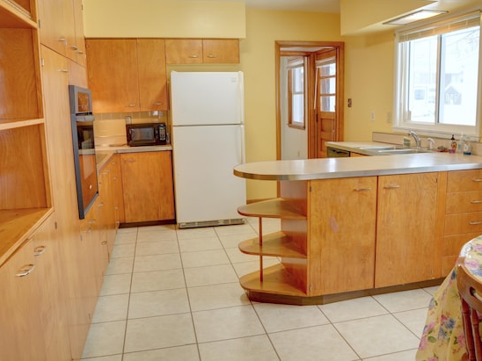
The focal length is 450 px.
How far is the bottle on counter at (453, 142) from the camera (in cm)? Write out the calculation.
Opposite edges: (454, 134), (451, 153)
True size ≈ 15.2 cm
Size in the image = √((454 - 451)² + (153 - 134)²) = 19 px
Distance from the camera = focal length · true size / size in the image = 450 · 15.2 / 19 = 360.0 cm
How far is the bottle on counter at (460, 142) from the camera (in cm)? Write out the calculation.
Opposite edges: (461, 133), (459, 153)
True size ≈ 16.0 cm
Size in the image = √((461 - 459)² + (153 - 133)²) = 20 px
Distance from the camera = focal length · true size / size in the image = 450 · 16.0 / 20 = 360.0 cm
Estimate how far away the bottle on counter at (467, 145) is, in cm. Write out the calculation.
Opposite edges: (467, 136), (467, 155)
True size ≈ 14.6 cm
Size in the image = 155 - 136 = 19 px
Distance from the camera = focal length · true size / size in the image = 450 · 14.6 / 19 = 345.8 cm
